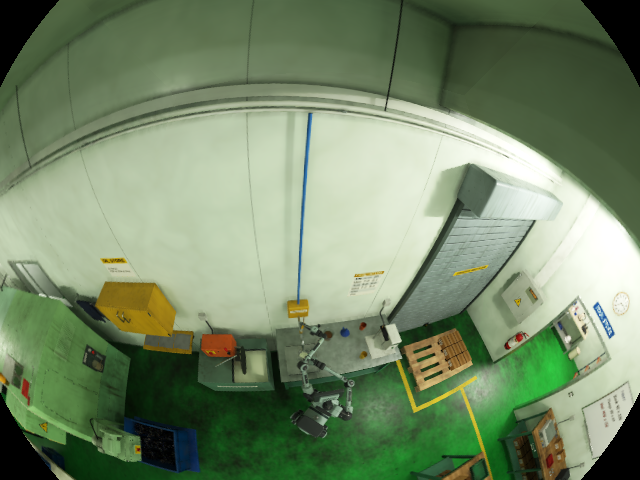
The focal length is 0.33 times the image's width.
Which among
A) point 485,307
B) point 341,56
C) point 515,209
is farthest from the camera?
point 485,307

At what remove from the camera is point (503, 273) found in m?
2.768

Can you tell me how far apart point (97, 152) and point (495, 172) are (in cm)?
274.7

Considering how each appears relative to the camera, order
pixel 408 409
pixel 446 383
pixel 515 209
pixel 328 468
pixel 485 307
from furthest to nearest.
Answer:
pixel 485 307 → pixel 446 383 → pixel 408 409 → pixel 328 468 → pixel 515 209

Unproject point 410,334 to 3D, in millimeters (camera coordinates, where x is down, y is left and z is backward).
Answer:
(1638, -1569, -3227)

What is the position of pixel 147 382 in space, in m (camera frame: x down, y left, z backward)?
(2.179, 2.638, -1.973)

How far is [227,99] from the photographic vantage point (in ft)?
2.565

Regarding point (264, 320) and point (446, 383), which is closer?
point (264, 320)

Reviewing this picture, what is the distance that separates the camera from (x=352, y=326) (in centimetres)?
242.5

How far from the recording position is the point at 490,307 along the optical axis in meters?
3.004

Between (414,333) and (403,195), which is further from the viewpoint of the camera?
(414,333)

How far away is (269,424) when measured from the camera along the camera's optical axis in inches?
78.96

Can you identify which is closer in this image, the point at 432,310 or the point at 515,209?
the point at 515,209

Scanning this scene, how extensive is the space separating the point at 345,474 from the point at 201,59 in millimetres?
3998

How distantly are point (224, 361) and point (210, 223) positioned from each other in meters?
1.571

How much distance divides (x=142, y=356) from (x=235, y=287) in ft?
8.881

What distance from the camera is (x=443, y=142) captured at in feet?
3.674

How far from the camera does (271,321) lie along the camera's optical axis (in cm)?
217.1

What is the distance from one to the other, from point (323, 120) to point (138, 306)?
1929mm

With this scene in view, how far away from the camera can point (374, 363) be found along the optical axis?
207.3cm

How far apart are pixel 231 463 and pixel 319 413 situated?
4.975 feet

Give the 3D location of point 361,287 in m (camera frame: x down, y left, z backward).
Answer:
(0.463, -0.404, -2.019)

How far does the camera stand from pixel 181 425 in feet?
5.504
